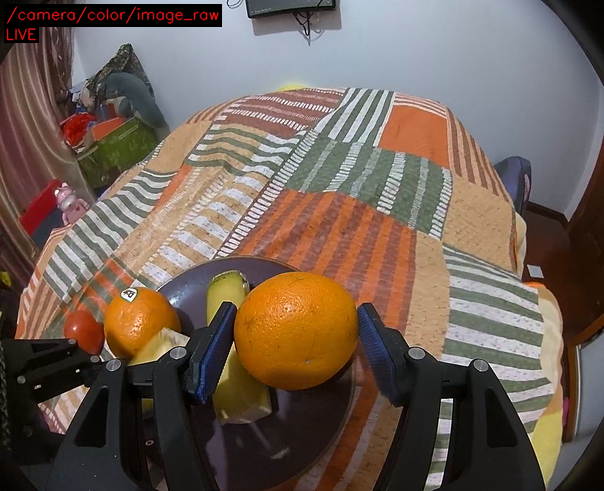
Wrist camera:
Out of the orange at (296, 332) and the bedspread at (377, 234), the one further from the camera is the bedspread.
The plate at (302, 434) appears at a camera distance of 10.7 centimetres.
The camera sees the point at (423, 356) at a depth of 6.8 centimetres.
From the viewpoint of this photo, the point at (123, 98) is 88.2 centimetres away.
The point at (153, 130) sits 119.4 centimetres from the camera.
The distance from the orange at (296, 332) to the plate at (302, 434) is 7.6 centimetres.
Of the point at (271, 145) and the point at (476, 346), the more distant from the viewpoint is the point at (271, 145).
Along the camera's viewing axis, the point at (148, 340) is 12.7 centimetres out.
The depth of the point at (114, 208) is 29.7 centimetres.
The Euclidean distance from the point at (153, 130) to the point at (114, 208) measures 132.0 centimetres.
